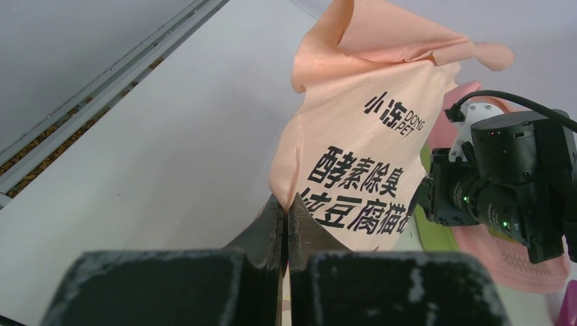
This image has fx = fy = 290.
camera to pixel 397,23 longer than camera to pixel 64,180? Write 1 for yes and 0 for no.
=> 0
camera to pixel 275,220 longer than camera to pixel 541,300? Write 1 for yes and 0 for no.
=> 0
camera to pixel 231,208 longer than camera to pixel 262,75? Write 1 for yes and 0 for no.
=> 0
what's the real distance pixel 397,23 to pixel 262,75
Give it in cm. A rough figure will do.
=> I'd say 43 centimetres.
Estimate the true distance between pixel 275,220 and pixel 231,208. Give it in cm. A rough figure will do.
=> About 29 centimetres, straight-line.
More than 49 centimetres between the camera and pixel 485,166? Write 1 for yes and 0 for no.
=> 0
